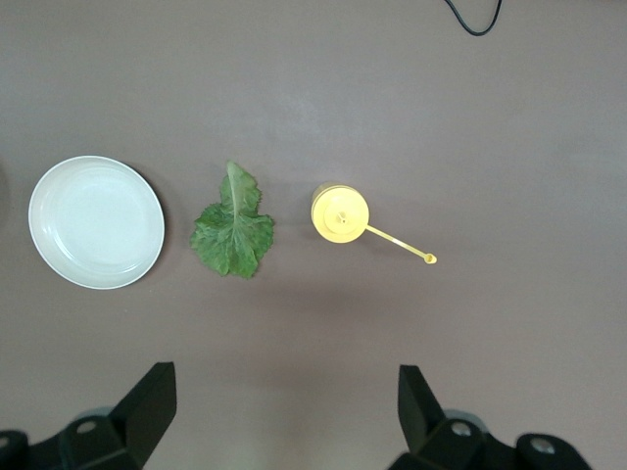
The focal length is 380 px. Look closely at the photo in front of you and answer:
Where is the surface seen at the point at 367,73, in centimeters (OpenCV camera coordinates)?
(7.5, -23.4, 54.3)

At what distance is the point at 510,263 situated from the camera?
0.592 meters

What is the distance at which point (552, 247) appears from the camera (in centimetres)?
58.9

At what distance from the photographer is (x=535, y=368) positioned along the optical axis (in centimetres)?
62.3

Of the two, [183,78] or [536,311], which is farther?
[536,311]

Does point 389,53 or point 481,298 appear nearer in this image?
point 389,53

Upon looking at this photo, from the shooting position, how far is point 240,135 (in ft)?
1.825

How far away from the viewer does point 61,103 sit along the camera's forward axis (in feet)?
1.792

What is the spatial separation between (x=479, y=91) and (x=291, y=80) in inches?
10.79

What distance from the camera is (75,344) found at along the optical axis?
0.608m

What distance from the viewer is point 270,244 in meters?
0.579

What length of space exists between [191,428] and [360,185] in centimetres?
49.1

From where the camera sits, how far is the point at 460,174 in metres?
0.569

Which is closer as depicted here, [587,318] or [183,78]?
[183,78]

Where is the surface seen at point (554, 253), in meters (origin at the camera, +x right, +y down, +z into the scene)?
(0.375, 0.026, 0.590)

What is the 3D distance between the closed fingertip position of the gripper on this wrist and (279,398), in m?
0.511

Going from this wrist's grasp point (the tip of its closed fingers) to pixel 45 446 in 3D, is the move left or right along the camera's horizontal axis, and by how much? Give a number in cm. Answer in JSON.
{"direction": "left", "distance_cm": 6.4}

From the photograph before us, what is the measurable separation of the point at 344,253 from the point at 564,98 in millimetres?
396

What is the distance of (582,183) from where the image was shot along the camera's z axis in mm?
572

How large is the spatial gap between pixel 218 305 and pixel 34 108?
395mm

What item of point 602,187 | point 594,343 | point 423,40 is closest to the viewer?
point 423,40

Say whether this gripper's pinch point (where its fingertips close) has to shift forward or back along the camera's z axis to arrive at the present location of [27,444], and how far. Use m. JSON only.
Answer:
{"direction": "back", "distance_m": 0.056}

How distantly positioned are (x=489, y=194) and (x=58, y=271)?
66.1cm

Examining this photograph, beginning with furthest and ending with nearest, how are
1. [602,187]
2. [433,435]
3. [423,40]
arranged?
[602,187] > [423,40] > [433,435]

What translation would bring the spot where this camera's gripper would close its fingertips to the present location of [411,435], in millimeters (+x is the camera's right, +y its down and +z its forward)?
(43, 7, -37)

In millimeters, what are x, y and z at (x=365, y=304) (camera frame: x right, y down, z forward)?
(79, 107, 601)

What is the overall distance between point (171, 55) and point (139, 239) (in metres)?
0.273
